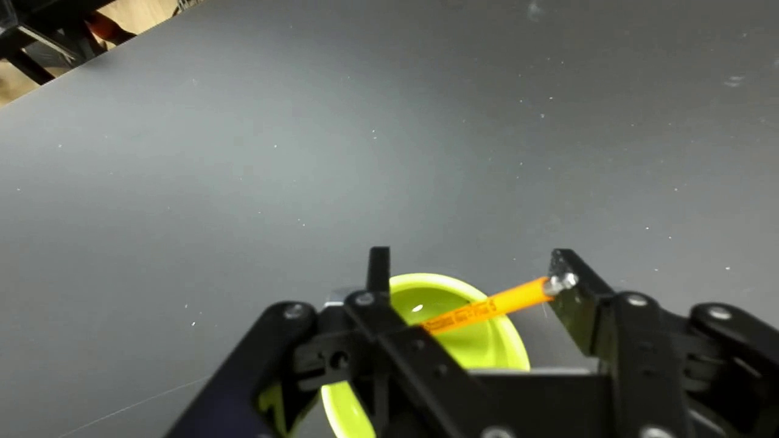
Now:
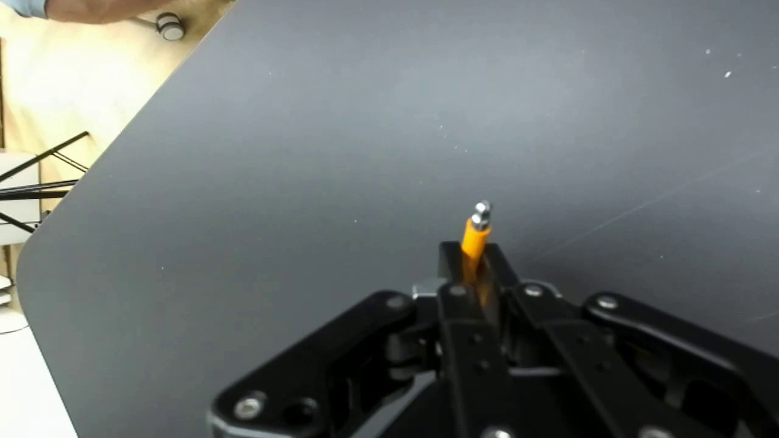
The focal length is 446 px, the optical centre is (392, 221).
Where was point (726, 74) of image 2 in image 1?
[194, 326]
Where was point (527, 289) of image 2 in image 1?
on the gripper
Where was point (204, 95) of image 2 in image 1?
out of view
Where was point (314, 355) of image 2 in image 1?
on the gripper
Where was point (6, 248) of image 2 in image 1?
out of view
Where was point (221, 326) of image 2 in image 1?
out of view
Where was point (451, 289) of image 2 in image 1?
on the gripper
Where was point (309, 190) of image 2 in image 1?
out of view
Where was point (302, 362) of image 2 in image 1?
on the gripper
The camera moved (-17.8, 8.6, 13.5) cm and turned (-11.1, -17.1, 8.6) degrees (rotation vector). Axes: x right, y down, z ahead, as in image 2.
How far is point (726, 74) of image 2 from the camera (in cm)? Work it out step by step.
In image 1: (194, 326)
Lens distortion: small
With the camera's turn undone = (194, 326) rotated by (11.1, 17.1, -8.6) degrees = (351, 249)
Parallax in x = 351 − 726 = -375 px
Pixels from centre = 351 − 392 = -41 px
Depth = (focal length × move right − pixels from centre × move ahead) / parallax = (446 × (-17.8) − (-41) × 13.5) / (-375) = (-7938.8 − (-553.5)) / (-375) = -7385.3 / (-375) = 19.7 cm
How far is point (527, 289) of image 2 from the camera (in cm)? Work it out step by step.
In image 1: it moves with the camera, so can't triangulate
Estimated depth ≈ 12.8 cm
